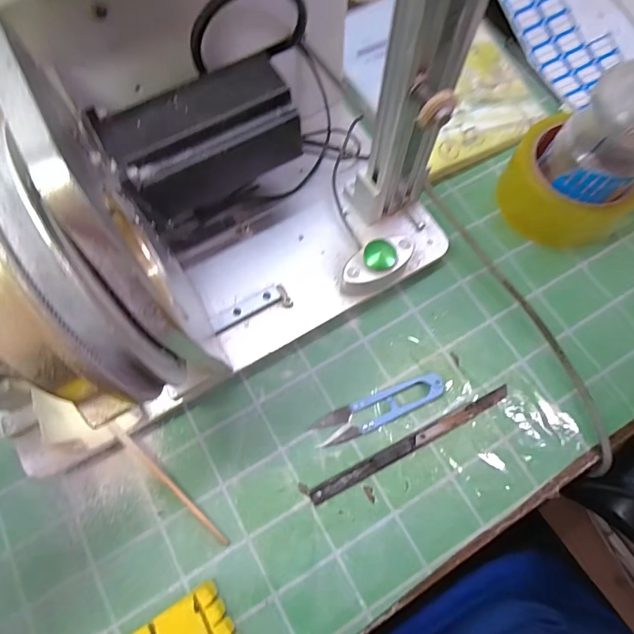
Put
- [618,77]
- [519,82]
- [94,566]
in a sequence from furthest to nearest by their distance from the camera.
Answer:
[519,82]
[94,566]
[618,77]

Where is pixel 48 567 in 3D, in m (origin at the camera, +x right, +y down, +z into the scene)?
(-0.180, 0.167, 0.269)

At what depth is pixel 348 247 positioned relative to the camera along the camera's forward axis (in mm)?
320

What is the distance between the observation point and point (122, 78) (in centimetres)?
25.2

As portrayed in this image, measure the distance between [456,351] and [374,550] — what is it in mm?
155

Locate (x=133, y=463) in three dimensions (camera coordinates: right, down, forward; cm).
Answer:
(-13.0, 10.4, 28.5)

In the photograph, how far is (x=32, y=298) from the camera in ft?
0.400

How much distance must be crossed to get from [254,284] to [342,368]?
9.5 cm

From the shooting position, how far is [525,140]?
32.1 cm

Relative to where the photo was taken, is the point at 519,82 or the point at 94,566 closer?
the point at 94,566

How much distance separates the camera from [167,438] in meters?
0.299

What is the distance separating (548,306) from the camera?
32.7 cm

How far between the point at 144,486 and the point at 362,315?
0.669 feet

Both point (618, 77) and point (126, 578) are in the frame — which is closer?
point (618, 77)

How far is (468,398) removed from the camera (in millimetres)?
302

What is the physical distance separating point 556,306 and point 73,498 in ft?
1.287

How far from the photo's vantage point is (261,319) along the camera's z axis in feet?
0.995

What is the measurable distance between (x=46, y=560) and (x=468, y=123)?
1.546ft

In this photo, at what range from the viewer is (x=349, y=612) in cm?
26.2

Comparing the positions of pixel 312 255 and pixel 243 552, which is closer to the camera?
pixel 243 552

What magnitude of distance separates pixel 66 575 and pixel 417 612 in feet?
0.887

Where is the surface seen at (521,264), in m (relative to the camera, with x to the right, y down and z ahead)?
(0.170, -0.043, 0.335)

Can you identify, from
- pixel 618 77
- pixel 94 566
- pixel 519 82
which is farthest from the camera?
pixel 519 82
